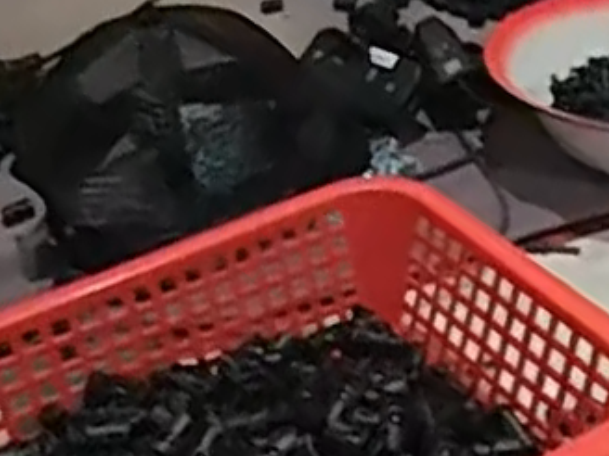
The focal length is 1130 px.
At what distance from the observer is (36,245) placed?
26.02 inches

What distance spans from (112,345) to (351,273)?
127mm

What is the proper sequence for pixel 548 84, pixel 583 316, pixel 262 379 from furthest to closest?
pixel 548 84, pixel 262 379, pixel 583 316

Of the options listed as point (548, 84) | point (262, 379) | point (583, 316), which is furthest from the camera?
point (548, 84)

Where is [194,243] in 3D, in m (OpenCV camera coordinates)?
(-0.052, 0.007, 0.535)

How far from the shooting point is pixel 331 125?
69.0 cm

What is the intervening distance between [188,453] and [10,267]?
0.751 ft

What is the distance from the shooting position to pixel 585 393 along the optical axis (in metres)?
0.47

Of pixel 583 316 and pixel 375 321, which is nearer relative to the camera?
pixel 583 316

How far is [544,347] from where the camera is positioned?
491 mm

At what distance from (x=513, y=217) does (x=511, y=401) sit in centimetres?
17.7

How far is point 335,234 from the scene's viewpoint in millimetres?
571

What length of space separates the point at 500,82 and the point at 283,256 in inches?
9.56

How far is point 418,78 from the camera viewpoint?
74.7cm

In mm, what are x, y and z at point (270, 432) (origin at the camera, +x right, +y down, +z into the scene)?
(-15, 88, 493)

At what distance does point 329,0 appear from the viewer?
37.75 inches

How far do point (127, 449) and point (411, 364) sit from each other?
14.2 centimetres

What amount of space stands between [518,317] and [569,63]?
12.77 inches

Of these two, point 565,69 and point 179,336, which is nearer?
point 179,336

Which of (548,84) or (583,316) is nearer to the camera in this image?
(583,316)

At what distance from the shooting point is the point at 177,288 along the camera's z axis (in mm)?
534

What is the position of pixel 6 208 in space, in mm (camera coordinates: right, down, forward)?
(-183, -12, 701)

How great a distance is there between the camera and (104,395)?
52.3cm
